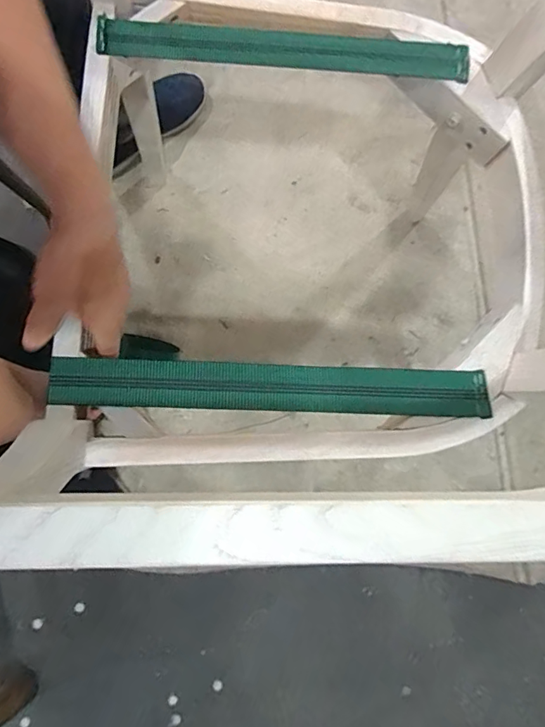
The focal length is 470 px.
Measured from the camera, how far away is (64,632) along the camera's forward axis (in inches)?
31.05

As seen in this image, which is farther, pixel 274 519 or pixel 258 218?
pixel 258 218

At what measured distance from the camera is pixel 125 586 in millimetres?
806

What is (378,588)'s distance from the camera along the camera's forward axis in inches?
33.30

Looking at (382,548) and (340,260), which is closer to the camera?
(382,548)

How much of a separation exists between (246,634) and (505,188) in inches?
37.03

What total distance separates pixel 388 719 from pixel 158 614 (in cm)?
40.5

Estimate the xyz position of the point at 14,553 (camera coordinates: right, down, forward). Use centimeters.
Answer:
(-12.6, 9.2, 23.1)

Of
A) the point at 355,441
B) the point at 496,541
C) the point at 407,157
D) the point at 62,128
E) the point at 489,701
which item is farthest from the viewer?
the point at 407,157

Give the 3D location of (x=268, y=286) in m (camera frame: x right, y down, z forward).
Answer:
(-0.009, -0.150, 0.892)

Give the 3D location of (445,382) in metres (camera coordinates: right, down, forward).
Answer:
(0.161, 0.015, 0.460)

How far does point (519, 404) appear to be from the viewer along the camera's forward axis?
18.34 inches

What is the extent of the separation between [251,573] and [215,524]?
2.158 feet

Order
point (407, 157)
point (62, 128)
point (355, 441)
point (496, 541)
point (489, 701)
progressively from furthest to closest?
point (407, 157) > point (489, 701) > point (355, 441) > point (62, 128) > point (496, 541)

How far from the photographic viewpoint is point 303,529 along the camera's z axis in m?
0.249

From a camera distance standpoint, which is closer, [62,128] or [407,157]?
[62,128]

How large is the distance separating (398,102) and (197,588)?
1.005 meters

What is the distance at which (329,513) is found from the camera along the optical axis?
250mm

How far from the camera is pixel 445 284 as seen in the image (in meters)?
0.927

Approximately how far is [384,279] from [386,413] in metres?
0.517

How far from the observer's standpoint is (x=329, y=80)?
3.164ft

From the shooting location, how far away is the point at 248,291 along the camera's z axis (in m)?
0.888

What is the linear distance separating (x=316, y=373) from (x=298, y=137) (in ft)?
2.232
